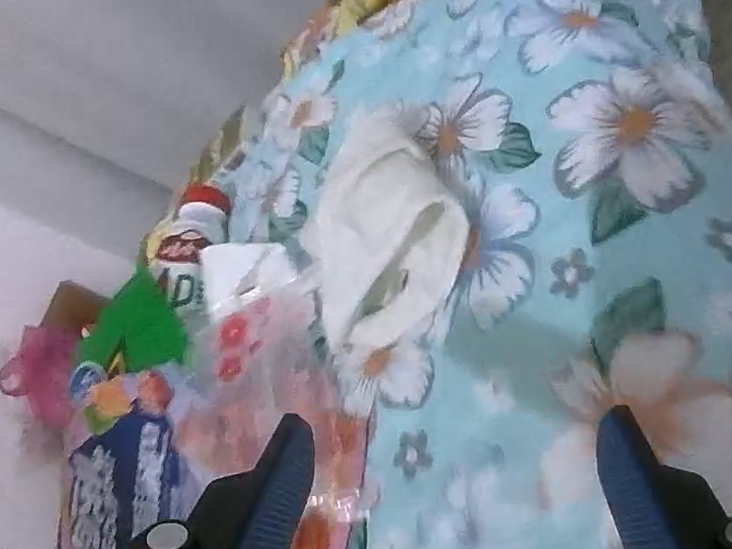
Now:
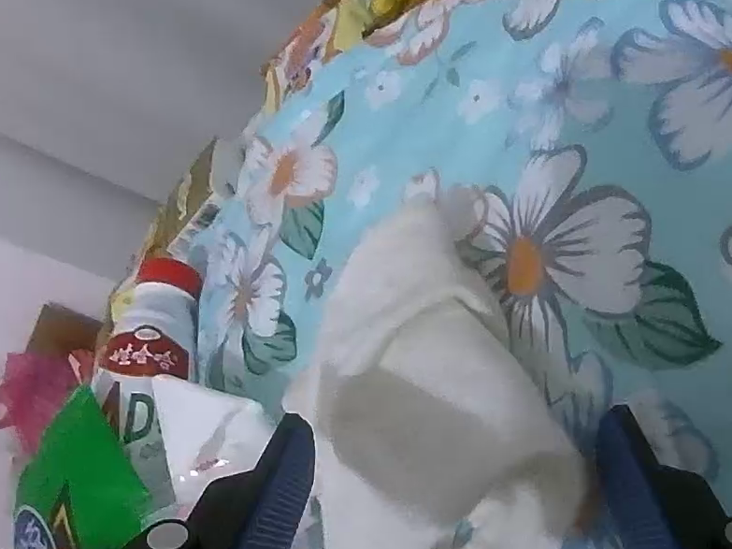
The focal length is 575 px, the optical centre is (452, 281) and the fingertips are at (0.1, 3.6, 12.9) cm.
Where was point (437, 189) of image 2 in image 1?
[402, 108]
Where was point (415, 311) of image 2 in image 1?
[381, 156]
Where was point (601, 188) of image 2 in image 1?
[488, 91]
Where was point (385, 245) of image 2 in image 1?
[366, 130]
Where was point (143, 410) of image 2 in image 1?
[187, 285]
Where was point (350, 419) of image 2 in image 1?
[341, 212]
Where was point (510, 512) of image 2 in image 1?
[431, 256]
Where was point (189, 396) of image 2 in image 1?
[232, 249]
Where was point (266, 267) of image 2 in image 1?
[287, 174]
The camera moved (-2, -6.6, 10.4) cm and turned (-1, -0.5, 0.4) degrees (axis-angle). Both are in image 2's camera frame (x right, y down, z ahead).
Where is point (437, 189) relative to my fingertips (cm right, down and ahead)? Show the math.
Match in image 1: (402, 108)
Lens distortion: too large to triangulate
Depth by eye ~ 18.8 cm
Right of the camera = (x - centre x) * depth / focal length = (437 - 452) * 18.8 / 575 = -0.5 cm
Down from the camera = (y - centre y) * depth / focal length = (189 - 281) * 18.8 / 575 = -3.0 cm
Offset = (right, down, depth) - fingertips = (-0.5, -3.0, 18.8) - (0.1, 3.6, 12.9) = (-0.6, -6.6, 5.9) cm
Between the fingers? no
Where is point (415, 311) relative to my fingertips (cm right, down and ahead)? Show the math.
Match in image 1: (381, 156)
Lens distortion: small
Corrected for the turn = (381, 156) rotated by (1, 0.5, -0.4) degrees = (385, 146)
Parallax in y = 146 - 311 = -165 px
Pixels from centre = 146 - 281 = -135 px
Depth = (focal length * move down - pixels from centre * move ahead) / parallax = (575 * (-6.6) - (-135) * 10.4) / (-165) = (-3795 - (-1404)) / (-165) = -2391 / (-165) = 14.5 cm
Right of the camera = (x - centre x) * depth / focal length = (415 - 452) * 14.5 / 575 = -0.9 cm
Down from the camera = (y - centre y) * depth / focal length = (311 - 281) * 14.5 / 575 = 0.8 cm
Offset = (right, down, depth) - fingertips = (-0.9, 0.8, 14.5) - (0.1, 3.6, 12.9) = (-1.0, -2.8, 1.6) cm
Between the fingers? no
